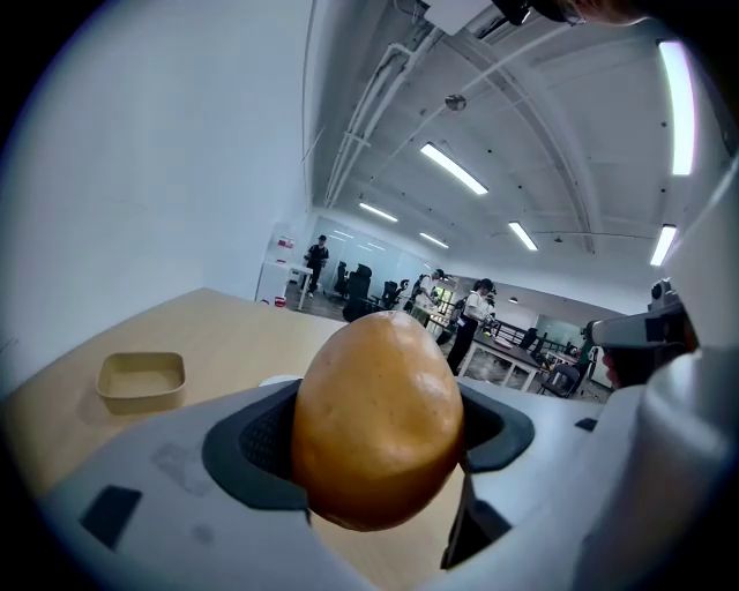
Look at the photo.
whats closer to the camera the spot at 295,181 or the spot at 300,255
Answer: the spot at 295,181
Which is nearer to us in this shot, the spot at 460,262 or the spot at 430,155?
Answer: the spot at 430,155
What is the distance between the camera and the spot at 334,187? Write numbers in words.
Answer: three hundred sixty-five centimetres
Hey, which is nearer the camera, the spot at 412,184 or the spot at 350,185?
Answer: the spot at 412,184
